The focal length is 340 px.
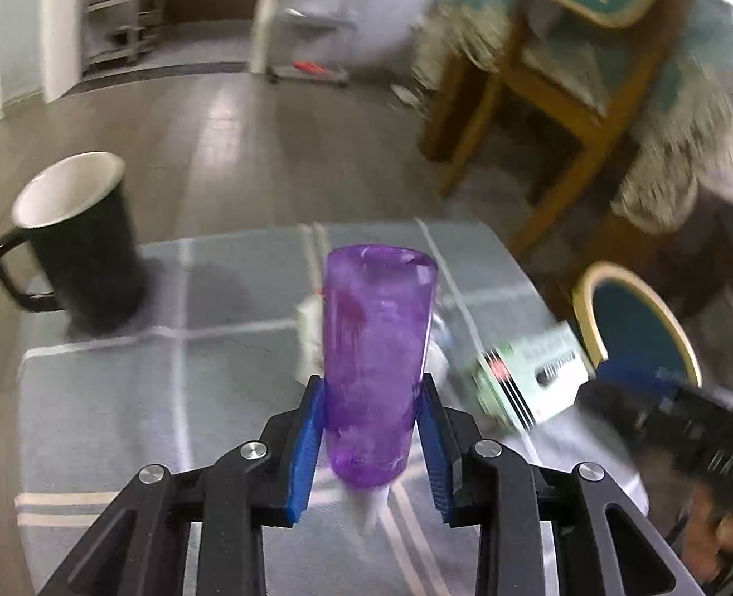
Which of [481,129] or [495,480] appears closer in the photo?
[495,480]

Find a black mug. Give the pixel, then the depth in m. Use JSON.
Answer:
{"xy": [80, 251], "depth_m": 0.153}

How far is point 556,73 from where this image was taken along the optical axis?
1.689 feet

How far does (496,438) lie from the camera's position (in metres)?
0.24

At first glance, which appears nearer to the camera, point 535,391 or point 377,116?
point 535,391

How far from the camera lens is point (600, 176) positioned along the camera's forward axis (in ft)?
1.59

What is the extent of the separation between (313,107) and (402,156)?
0.42 meters

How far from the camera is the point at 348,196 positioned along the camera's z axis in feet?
2.58

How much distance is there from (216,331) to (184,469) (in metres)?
0.11

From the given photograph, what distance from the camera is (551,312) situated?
0.34 m

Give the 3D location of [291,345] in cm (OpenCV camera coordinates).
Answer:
(-5.6, 3.5, 25.1)

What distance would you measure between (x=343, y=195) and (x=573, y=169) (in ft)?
1.68

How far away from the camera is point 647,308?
0.39 meters

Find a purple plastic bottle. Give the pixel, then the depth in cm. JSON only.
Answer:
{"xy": [378, 318], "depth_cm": 9.3}

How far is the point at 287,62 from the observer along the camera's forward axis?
1279mm

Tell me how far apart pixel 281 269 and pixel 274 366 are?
9.3cm

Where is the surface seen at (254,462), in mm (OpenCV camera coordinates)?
(-27, 39, 72)

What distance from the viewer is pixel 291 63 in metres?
1.27

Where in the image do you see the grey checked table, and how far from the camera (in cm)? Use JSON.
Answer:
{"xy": [164, 396], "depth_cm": 19.9}

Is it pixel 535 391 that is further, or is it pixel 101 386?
pixel 535 391
